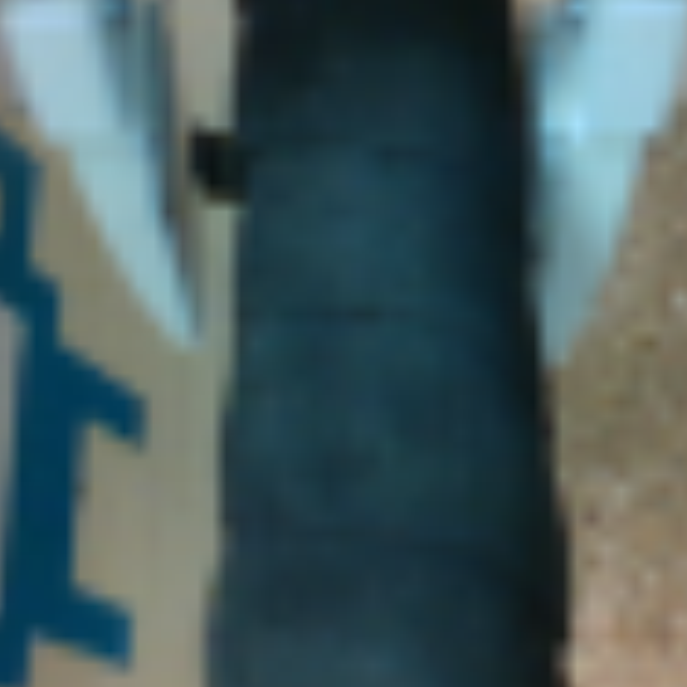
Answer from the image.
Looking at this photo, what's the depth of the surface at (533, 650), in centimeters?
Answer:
I'd say 12.8 cm.
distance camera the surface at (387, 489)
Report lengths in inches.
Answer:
The surface at (387, 489) sits about 5.1 in away.
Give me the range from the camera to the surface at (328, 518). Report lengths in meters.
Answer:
The depth is 0.128 m.
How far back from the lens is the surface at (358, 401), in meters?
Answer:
It's 0.131 m away.
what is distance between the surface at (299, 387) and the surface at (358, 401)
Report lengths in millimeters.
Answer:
It comes to 6 mm.
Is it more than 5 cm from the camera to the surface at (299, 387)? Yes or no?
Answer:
Yes.
